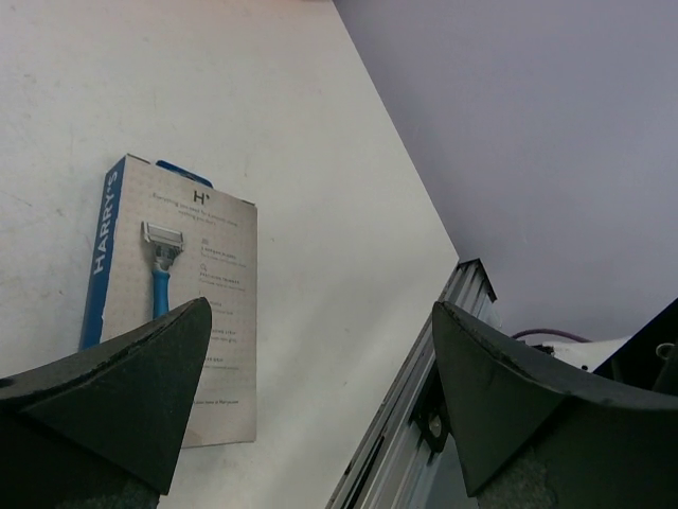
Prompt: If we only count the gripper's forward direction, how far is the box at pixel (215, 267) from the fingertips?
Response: 4.3 inches

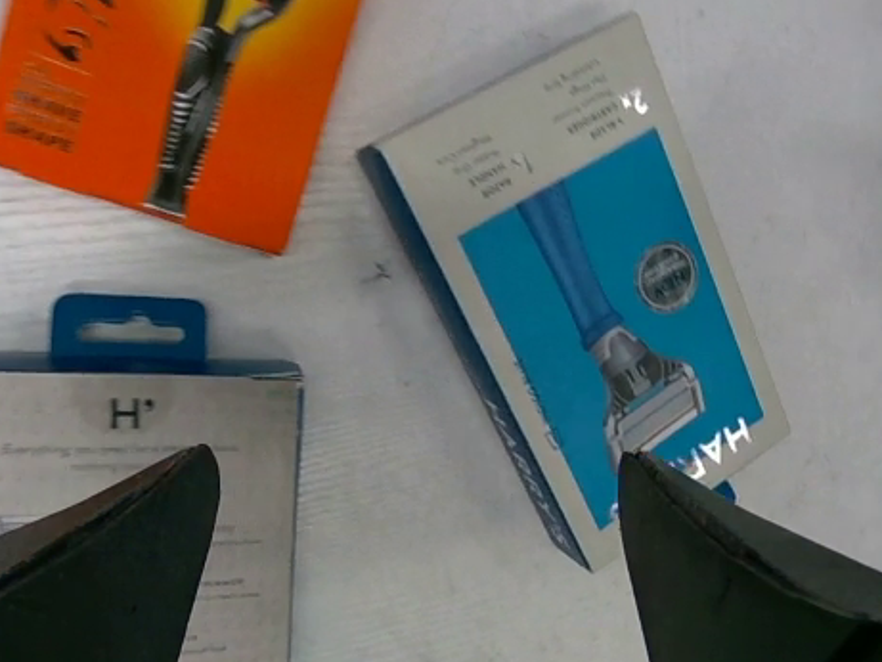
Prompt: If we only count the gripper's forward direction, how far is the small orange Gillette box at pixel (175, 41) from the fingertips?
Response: 5.9 inches

